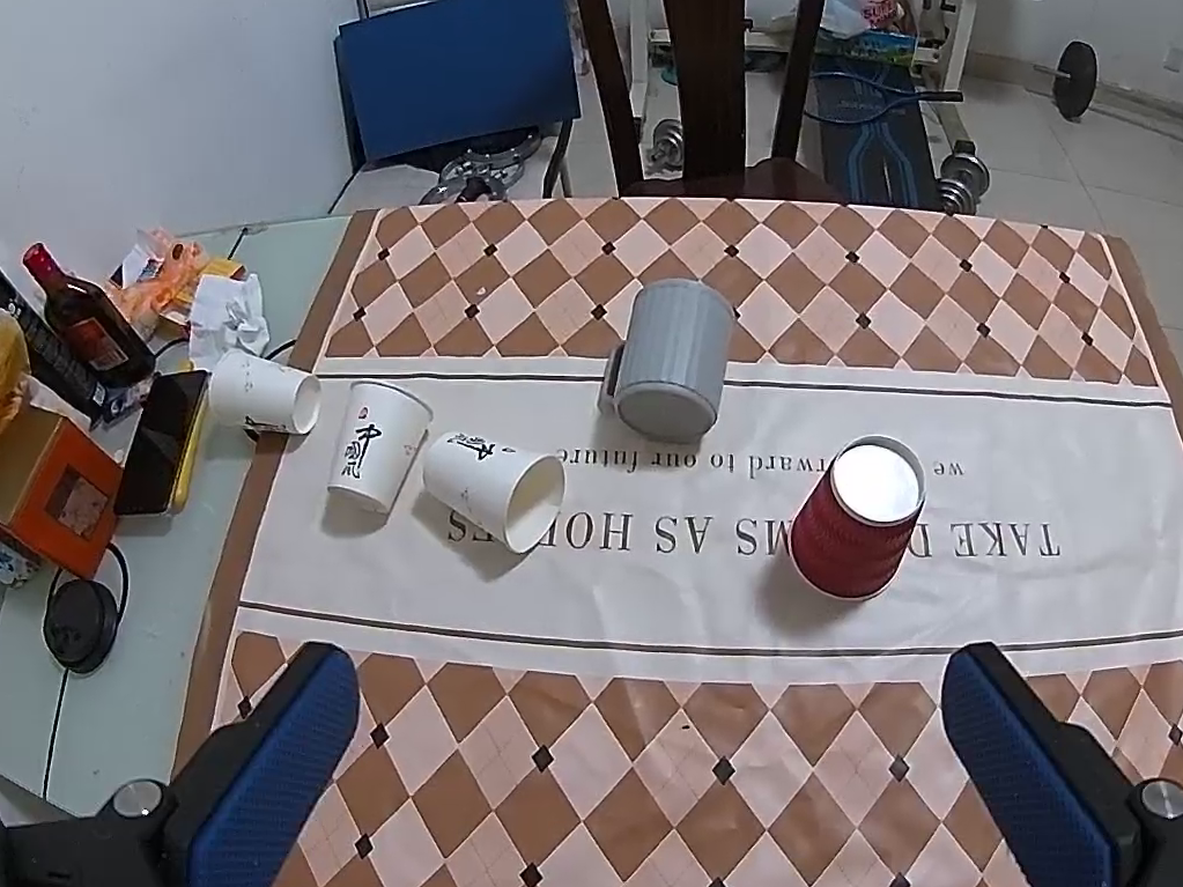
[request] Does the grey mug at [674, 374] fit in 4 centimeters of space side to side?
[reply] No
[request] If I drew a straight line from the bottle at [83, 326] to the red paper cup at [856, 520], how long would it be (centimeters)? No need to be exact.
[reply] 71 centimeters
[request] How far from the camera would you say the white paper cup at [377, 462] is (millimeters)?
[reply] 494 millimeters
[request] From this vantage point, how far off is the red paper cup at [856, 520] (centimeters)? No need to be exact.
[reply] 40 centimeters
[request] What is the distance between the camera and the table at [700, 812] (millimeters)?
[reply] 402 millimeters
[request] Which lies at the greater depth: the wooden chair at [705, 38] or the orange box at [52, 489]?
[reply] The wooden chair
